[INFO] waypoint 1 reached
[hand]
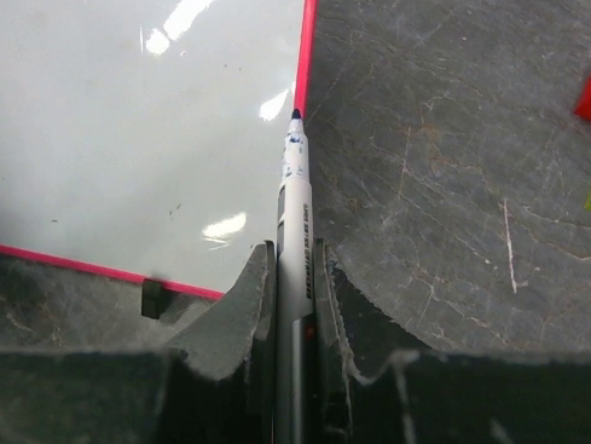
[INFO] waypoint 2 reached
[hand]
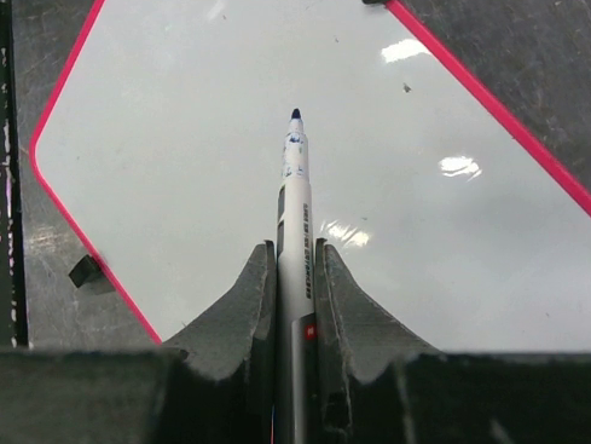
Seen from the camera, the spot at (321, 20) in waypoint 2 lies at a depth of 24.9 cm.
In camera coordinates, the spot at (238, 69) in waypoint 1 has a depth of 26.9 cm.
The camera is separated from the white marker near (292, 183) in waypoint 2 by 15.5 cm.
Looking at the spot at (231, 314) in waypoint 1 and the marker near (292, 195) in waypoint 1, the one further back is the marker near (292, 195) in waypoint 1.
